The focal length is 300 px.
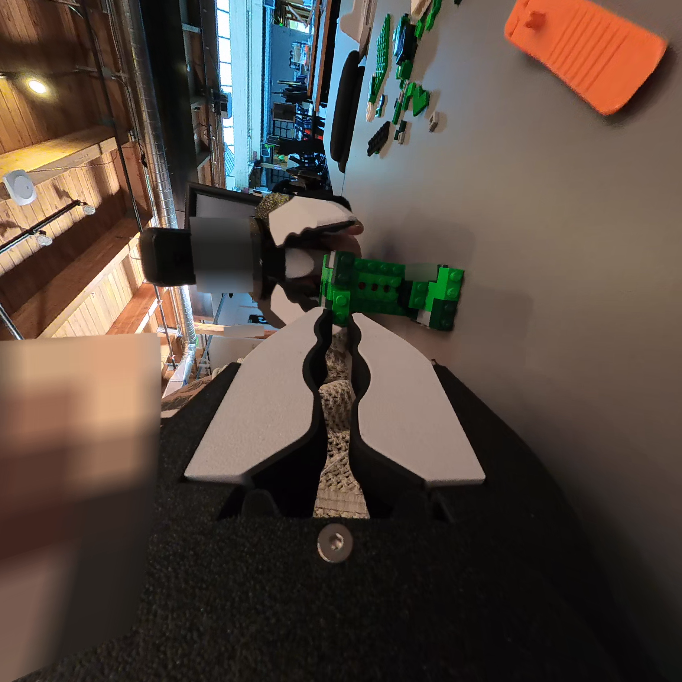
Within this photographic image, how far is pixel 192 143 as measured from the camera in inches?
180.31

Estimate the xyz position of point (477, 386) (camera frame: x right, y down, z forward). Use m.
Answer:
(0.060, 0.019, 0.134)

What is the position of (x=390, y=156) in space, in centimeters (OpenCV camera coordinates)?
(4.7, -17.7, 28.3)

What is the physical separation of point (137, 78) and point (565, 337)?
5280mm

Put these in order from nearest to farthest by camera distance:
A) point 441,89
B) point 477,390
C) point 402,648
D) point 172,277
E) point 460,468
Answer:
point 402,648, point 460,468, point 477,390, point 441,89, point 172,277

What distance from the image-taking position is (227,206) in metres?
0.782

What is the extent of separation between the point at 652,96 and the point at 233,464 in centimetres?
13.6

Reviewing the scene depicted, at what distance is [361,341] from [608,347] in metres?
0.069

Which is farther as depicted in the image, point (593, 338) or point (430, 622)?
point (593, 338)

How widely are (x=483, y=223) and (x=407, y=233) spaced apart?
9.2cm

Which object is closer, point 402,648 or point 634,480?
point 402,648

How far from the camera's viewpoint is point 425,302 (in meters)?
0.167

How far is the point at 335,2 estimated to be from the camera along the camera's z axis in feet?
6.438

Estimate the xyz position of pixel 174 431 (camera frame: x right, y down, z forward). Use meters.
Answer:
(-0.041, 0.022, 0.073)

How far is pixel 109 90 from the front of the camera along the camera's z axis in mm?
3774

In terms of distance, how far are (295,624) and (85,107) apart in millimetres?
5650

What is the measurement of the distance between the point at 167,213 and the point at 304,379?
5602 millimetres

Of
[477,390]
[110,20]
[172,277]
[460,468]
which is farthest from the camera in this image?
[110,20]

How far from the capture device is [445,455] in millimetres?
68

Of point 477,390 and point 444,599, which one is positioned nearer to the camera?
point 444,599

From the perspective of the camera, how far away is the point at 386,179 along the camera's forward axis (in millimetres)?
289

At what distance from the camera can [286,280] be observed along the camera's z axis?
26.3 centimetres

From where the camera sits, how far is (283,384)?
0.086 metres
